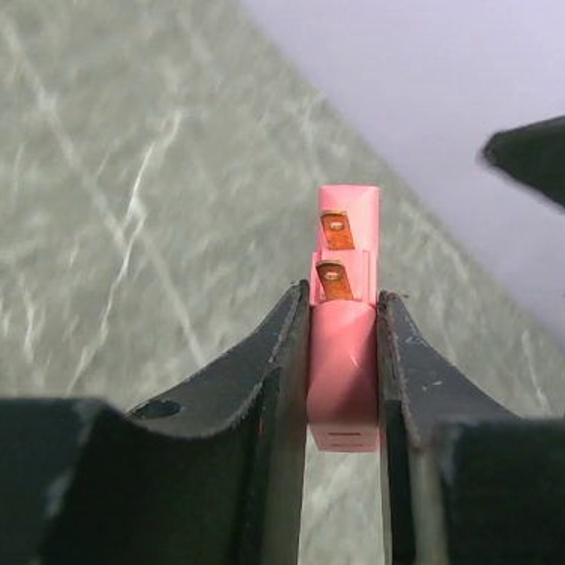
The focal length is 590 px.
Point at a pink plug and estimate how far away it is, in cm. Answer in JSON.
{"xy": [341, 374], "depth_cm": 12.8}
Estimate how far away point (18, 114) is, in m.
0.451
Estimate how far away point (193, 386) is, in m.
0.085
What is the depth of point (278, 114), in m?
0.687
